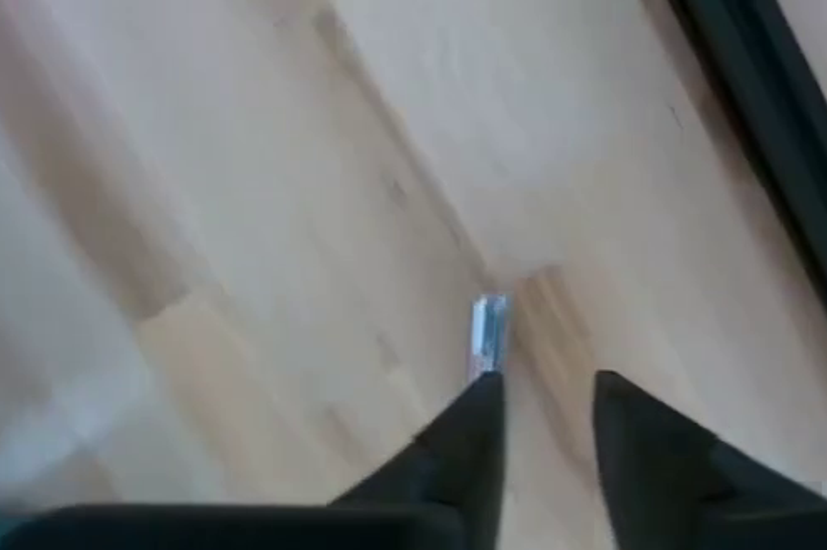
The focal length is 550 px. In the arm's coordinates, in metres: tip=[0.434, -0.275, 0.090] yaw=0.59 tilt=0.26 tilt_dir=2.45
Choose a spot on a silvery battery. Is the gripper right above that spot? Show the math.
Silvery battery: at (487, 331)
Where the gripper would land: (541, 332)
Offset right in the image ~ -0.019 m
Offset up in the image ~ 0.000 m
Image right, in the arm's axes = (cos(yaw), sin(yaw)) = (cos(0.59), sin(0.59)) = (0.831, 0.556)
Image up, in the arm's axes = (-sin(yaw), cos(yaw)) = (-0.556, 0.831)
Move = offset right * image right + offset up * image up = -0.019 * (0.831, 0.556) + 0.000 * (-0.556, 0.831) = (-0.016, -0.011) m
Goal = tip + move = (0.434, -0.275) + (-0.016, -0.011) = (0.418, -0.286) m
Length of the move = sqrt((-0.016)**2 + (-0.011)**2) = 0.019 m
Lined up (within 0.02 m)? 0.019 < 0.02, so yes
